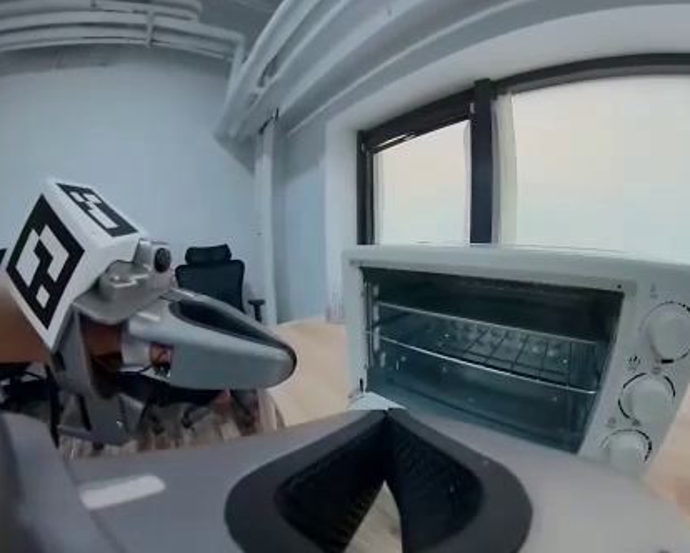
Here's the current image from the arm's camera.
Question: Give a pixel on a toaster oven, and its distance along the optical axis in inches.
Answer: [517, 348], 15.9 inches

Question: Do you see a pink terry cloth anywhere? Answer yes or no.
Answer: No.

